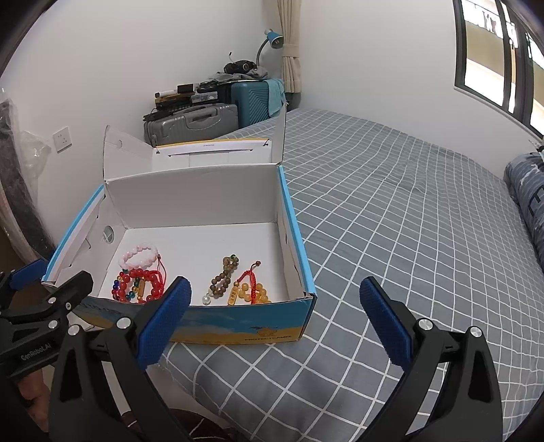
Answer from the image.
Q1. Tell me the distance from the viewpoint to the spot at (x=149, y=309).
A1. Roughly 7.2 centimetres from the viewpoint.

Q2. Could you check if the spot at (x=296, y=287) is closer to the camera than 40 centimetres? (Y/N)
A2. Y.

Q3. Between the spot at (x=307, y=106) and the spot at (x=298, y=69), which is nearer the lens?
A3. The spot at (x=298, y=69) is closer.

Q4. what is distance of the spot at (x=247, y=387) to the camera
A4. Approximately 17.7 centimetres.

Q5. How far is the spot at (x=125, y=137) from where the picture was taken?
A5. The depth is 35.6 centimetres.

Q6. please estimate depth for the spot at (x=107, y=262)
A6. 28.7 centimetres or so.

